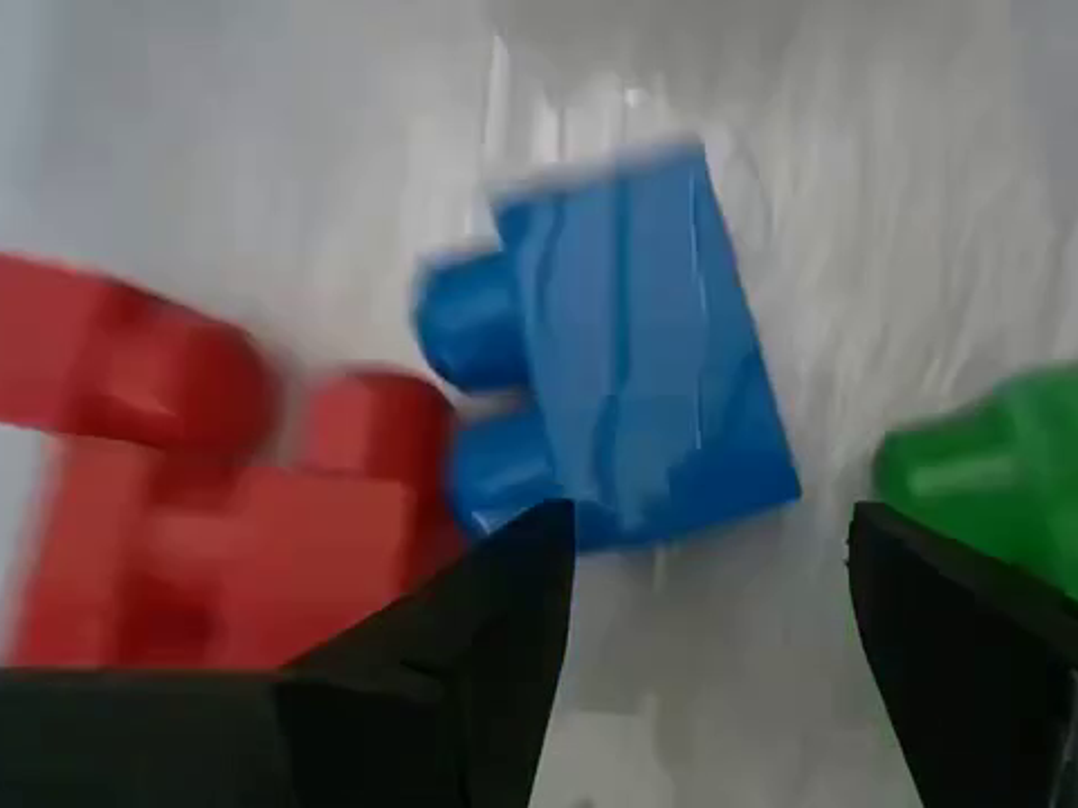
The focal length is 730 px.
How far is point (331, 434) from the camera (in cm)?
12.9
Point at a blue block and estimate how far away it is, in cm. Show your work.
Location: (616, 357)
Endpoints: (542, 186), (641, 545)
Apparent size = √((641 - 542)² + (545 - 186)²) = 372 px
Physical size ≈ 6.3 cm
Depth = focal length × physical size / apparent size = 730 × 6.3 / 372 = 12.4 cm
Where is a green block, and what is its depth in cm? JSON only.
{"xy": [1065, 494], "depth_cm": 11.1}
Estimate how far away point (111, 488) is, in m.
0.132
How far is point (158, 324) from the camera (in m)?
0.135
